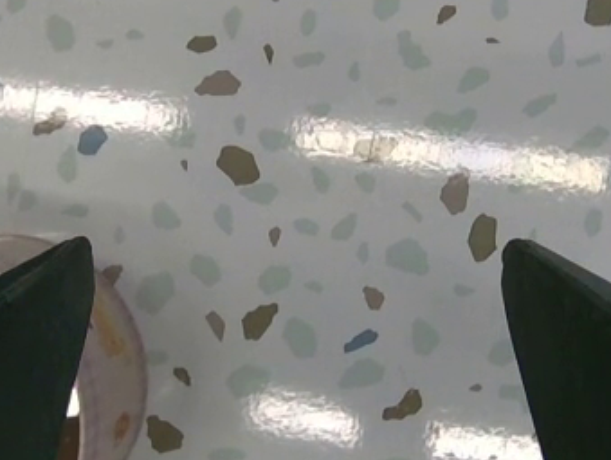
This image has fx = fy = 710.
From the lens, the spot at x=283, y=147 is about 0.317 m away.
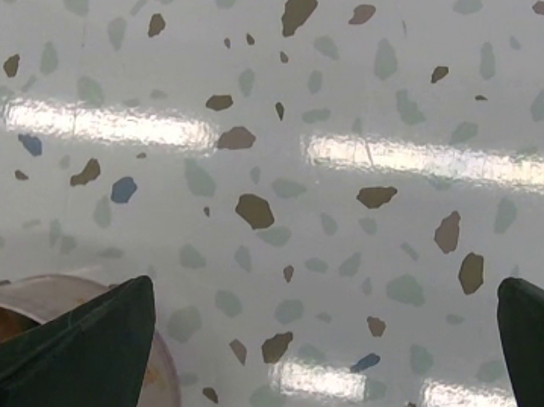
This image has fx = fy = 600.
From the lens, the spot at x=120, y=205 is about 0.320 m away.
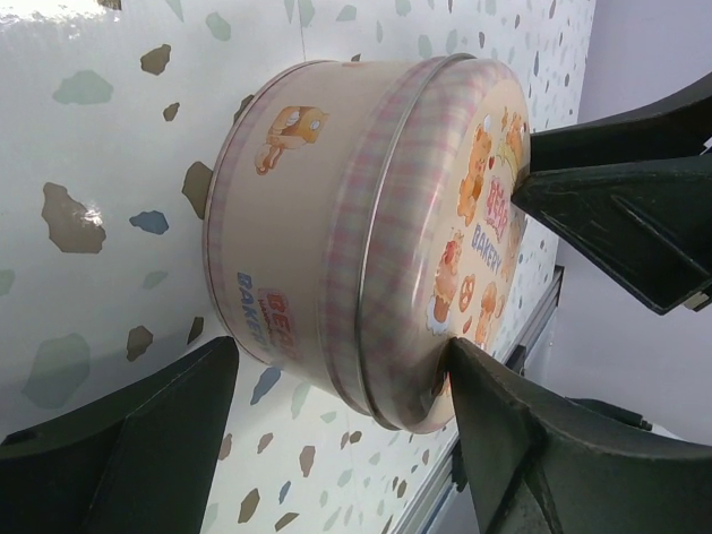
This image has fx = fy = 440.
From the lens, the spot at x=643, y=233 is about 0.177 m away.
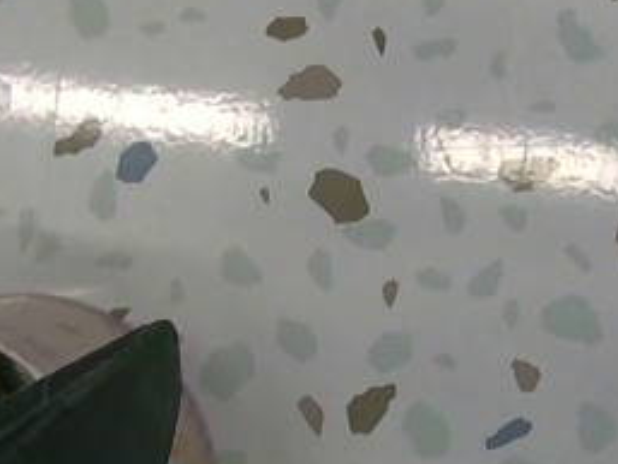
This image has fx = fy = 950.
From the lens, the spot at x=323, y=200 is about 0.315 m away.
